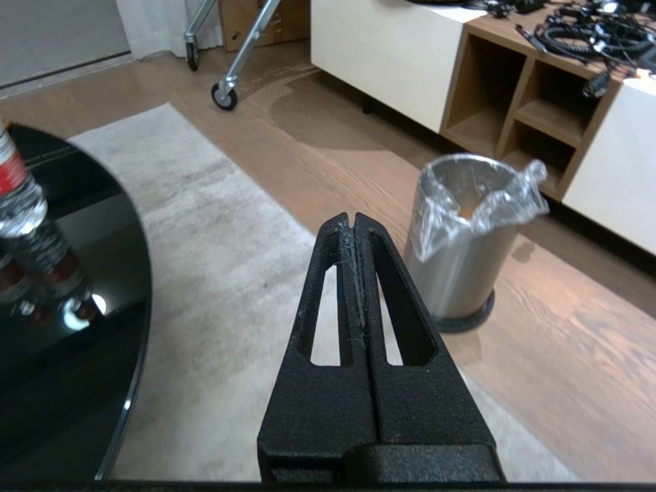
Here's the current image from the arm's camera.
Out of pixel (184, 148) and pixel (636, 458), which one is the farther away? pixel (184, 148)
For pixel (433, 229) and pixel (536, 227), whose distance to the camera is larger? pixel (536, 227)
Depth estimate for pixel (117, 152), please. 1.43 m
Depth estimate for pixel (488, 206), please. 0.70 m
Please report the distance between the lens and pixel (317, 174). 1.38 m
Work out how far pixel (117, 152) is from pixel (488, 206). 1.21 m
